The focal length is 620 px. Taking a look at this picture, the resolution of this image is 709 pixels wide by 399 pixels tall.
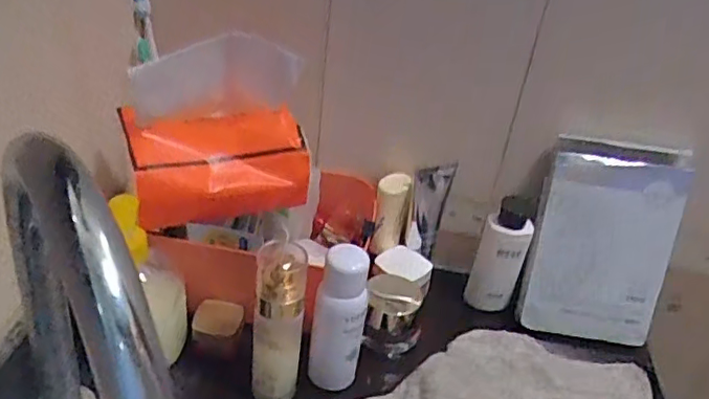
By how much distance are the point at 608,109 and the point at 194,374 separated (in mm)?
445

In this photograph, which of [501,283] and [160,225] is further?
[501,283]

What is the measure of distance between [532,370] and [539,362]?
0.01 metres

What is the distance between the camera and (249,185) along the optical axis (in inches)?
21.26

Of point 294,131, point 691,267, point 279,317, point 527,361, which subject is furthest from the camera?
point 691,267

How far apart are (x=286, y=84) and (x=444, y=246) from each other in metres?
0.28

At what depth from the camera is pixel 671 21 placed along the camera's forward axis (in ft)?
1.60

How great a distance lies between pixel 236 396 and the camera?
0.53 metres

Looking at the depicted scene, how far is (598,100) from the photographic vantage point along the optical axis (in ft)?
1.91

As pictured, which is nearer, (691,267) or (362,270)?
(362,270)

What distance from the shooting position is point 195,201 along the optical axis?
0.52m

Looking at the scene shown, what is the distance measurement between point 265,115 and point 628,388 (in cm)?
42.3

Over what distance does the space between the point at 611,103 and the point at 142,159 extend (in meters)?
0.42

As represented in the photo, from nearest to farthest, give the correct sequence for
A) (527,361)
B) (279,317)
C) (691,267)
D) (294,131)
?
(279,317), (294,131), (527,361), (691,267)

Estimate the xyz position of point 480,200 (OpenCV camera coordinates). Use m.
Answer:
(0.135, 0.001, 0.679)

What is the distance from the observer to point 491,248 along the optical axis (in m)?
0.63

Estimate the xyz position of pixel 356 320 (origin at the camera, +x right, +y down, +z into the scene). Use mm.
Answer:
(1, 101, 515)

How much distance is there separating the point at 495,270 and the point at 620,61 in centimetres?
22.9

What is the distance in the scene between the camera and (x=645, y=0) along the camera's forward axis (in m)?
0.46

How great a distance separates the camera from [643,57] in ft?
1.72

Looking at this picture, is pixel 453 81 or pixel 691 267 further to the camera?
pixel 691 267

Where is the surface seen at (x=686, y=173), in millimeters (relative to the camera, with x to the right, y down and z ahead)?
(313, -25, 610)

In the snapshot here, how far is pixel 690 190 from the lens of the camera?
1.986 feet
